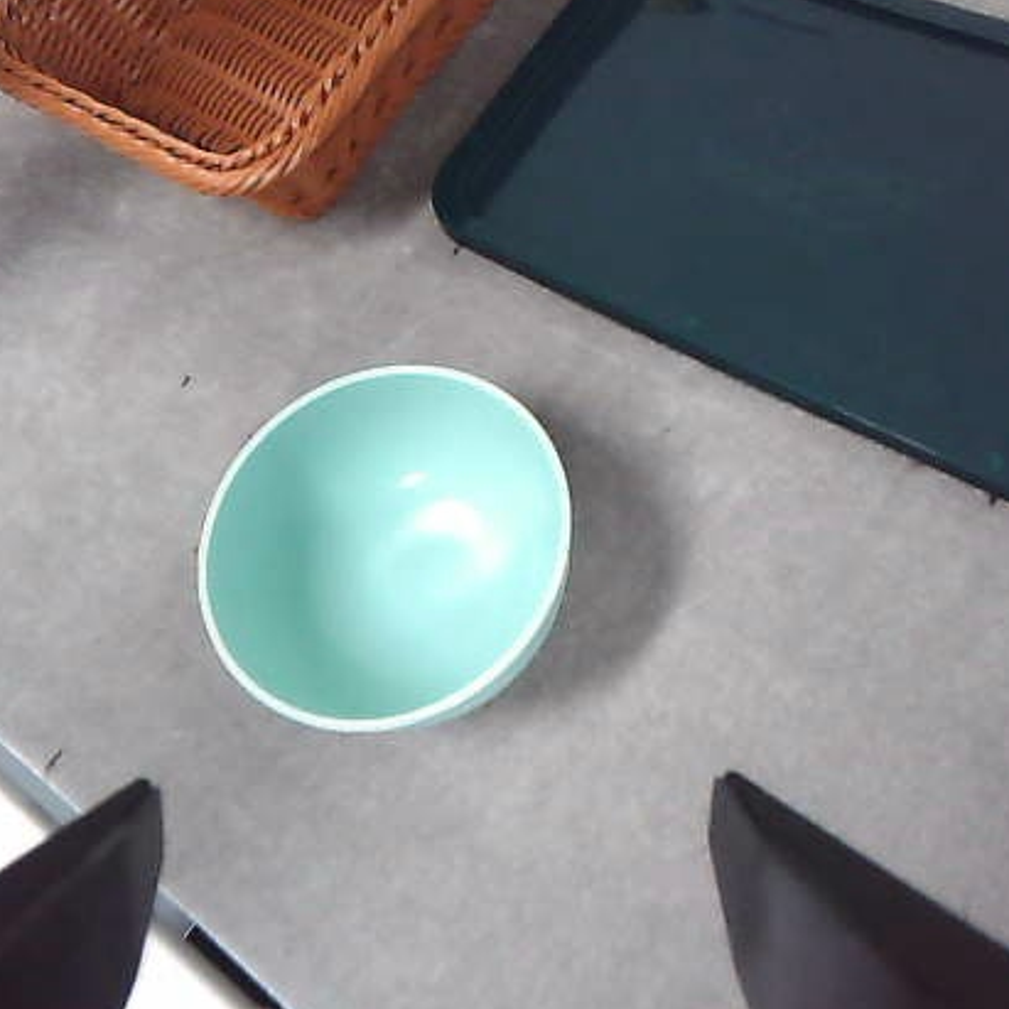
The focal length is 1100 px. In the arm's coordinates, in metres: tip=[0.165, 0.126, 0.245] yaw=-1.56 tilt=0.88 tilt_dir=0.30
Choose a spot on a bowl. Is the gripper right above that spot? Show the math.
Bowl: pixel (389, 546)
Spot straight below the gripper: (690, 990)
Error right in the image ≈ -0.087 m
Error up in the image ≈ 0.145 m
Image right, in the arm's axes = (cos(yaw), sin(yaw)) = (cos(-1.56), sin(-1.56)) = (0.011, -1.000)
Image up, in the arm's axes = (-sin(yaw), cos(yaw)) = (1.000, 0.011)
Move = error right · image right + error up · image up = -0.087 · (0.011, -1.000) + 0.145 · (1.000, 0.011) = (0.144, 0.089) m
New position = tip + move = (0.165, 0.126) + (0.144, 0.089) = (0.309, 0.215) m
Length of the move = √(0.144² + 0.089²) = 0.169 m
Lined up (within 0.02 m)? 0.169 ≥ 0.02, so no
